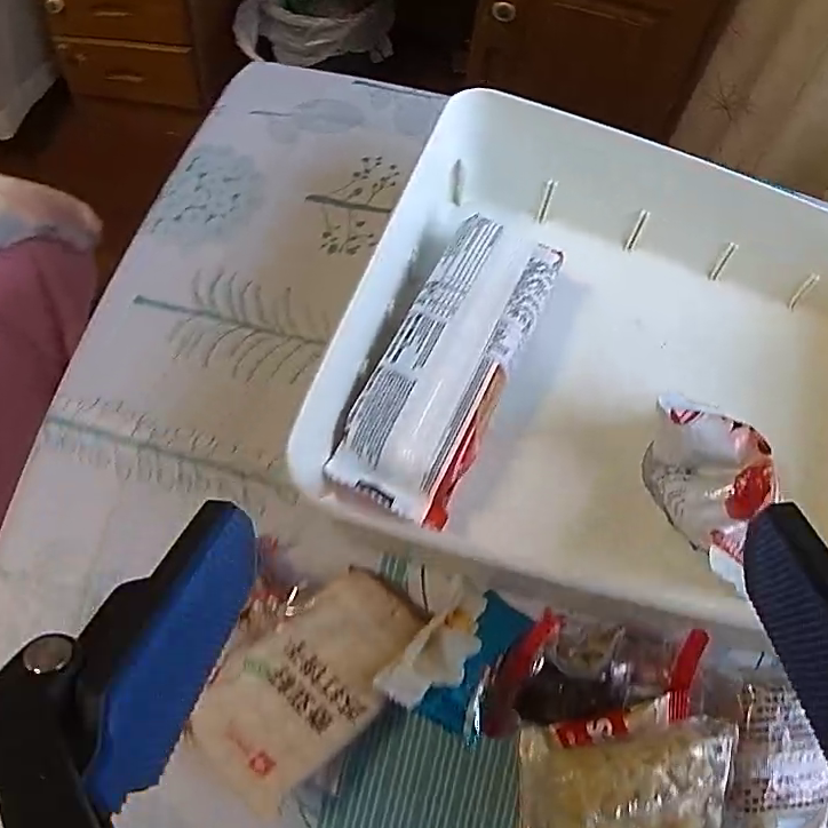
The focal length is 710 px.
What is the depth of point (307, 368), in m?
0.38
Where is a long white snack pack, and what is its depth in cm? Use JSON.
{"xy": [423, 408], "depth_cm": 32.8}
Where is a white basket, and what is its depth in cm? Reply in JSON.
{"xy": [754, 300], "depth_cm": 44.4}
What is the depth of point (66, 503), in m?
0.31
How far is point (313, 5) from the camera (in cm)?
122.6
